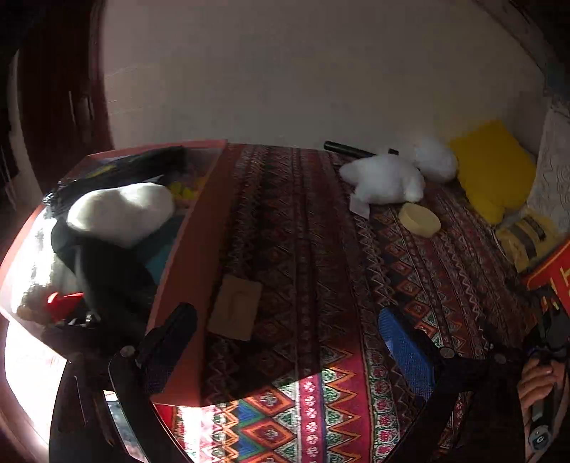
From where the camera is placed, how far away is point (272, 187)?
0.431m

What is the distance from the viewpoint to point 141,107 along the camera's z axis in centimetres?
44.4

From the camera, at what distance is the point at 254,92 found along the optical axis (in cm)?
44.4

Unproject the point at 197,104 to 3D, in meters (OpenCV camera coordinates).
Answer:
(-0.224, -0.353, 0.460)

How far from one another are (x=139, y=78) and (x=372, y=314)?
752 millimetres

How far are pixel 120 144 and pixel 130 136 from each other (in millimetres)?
57

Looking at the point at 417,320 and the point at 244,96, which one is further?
the point at 244,96

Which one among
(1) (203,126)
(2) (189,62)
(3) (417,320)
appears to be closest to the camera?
(3) (417,320)

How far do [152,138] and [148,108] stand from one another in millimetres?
97

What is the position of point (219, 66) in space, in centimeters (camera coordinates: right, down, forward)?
(-15.3, -41.7, 39.0)

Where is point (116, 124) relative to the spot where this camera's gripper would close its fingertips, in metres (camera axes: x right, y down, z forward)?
(-0.522, -0.395, 0.336)

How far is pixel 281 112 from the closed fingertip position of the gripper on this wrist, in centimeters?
50.1

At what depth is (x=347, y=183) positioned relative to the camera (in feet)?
1.546

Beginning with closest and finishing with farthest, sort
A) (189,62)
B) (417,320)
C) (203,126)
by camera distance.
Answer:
(417,320)
(189,62)
(203,126)

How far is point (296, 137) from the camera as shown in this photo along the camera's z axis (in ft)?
1.755

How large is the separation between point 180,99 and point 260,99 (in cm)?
21.7

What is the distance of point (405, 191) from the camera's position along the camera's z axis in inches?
16.30

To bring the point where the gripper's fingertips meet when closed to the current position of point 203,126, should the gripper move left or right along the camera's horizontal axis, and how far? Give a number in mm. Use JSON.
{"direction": "left", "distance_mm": 217}

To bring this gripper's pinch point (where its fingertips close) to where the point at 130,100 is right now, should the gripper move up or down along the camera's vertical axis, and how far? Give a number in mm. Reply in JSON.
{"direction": "up", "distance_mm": 435}

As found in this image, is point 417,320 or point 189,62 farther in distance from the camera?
point 189,62

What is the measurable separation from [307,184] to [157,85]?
0.491m

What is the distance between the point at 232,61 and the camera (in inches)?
15.07

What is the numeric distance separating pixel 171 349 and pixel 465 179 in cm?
81.3

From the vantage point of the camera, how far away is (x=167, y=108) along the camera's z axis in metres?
0.461

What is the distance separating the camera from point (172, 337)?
7.5 centimetres

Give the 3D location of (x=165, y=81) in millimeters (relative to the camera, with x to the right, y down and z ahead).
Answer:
(-308, -415, 400)
